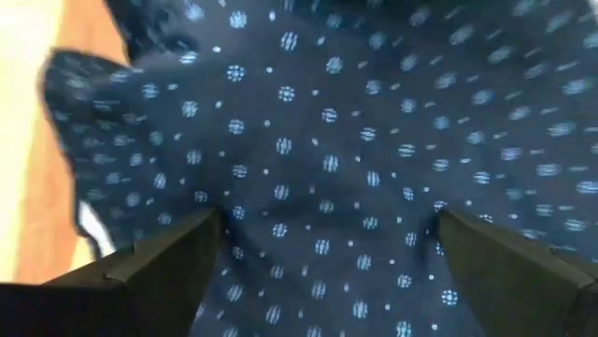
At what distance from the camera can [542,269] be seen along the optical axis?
0.064 meters

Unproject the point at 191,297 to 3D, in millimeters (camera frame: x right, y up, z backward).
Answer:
(-31, -35, -84)

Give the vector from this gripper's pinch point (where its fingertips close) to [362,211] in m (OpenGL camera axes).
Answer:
(0.013, 0.004, -0.005)

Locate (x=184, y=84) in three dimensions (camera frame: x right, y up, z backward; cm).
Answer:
(-4.0, 3.0, -10.4)

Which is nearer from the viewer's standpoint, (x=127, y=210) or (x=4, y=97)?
(x=127, y=210)

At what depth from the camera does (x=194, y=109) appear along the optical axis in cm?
10.4

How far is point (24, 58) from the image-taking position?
186mm

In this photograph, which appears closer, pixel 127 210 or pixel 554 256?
pixel 554 256

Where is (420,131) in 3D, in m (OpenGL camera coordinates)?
(0.047, 0.016, -0.120)

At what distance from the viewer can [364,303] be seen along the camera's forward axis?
0.376 ft

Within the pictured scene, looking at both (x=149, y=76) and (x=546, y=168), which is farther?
(x=546, y=168)

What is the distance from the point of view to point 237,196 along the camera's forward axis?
0.112m

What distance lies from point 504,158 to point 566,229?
0.038m

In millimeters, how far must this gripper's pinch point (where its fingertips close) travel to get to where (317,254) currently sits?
15

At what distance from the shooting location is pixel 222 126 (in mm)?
105

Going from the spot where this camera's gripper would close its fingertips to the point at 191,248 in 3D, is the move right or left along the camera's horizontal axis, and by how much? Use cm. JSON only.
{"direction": "left", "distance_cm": 4.0}

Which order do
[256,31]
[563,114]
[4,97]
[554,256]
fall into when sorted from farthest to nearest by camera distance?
[4,97] > [563,114] > [256,31] > [554,256]

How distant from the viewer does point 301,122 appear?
109 mm

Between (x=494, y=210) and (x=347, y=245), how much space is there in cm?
6.4

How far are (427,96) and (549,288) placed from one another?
0.078 m

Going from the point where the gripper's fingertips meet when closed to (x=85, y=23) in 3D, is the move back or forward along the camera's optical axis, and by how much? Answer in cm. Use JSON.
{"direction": "forward", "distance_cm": 6.6}

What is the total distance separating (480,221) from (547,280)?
0.091 ft

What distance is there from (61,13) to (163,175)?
0.488 feet

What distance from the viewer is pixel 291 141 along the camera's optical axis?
10.9 cm

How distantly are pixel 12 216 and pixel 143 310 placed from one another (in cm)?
21.0

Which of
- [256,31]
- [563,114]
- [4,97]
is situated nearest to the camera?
[256,31]

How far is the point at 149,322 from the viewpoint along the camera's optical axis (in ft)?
0.214
